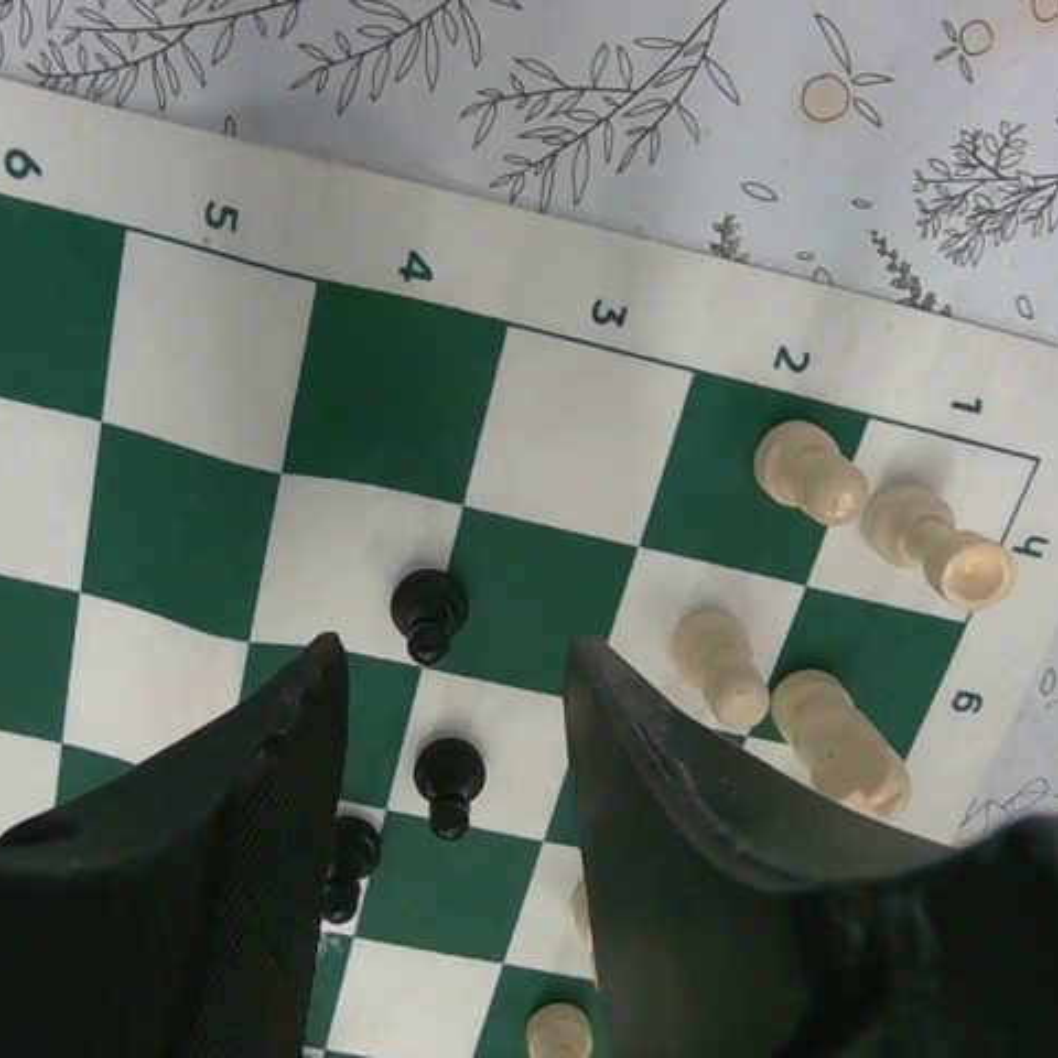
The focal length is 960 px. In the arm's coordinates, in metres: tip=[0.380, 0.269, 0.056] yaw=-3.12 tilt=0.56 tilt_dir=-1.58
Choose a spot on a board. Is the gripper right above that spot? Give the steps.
Board: pixel (5, 287)
Spot straight below the gripper: (456, 556)
Offset right in the picture ~ -0.084 m
Offset up in the picture ~ 0.055 m
Picture right, in the arm's axes = (cos(yaw), sin(yaw)) = (cos(-3.12), sin(-3.12)) = (-1.000, -0.022)
Picture up, in the arm's axes = (-sin(yaw), cos(yaw)) = (0.022, -1.000)
Move = offset right * picture right + offset up * picture up = -0.084 * (-1.000, -0.022) + 0.055 * (0.022, -1.000) = (0.085, -0.053) m
New position = tip + move = (0.380, 0.269) + (0.085, -0.053) = (0.465, 0.216) m
Length of the move = sqrt(0.085**2 + (-0.053)**2) = 0.100 m
Lined up (within 0.02 m)? 0.100 >= 0.02, so no
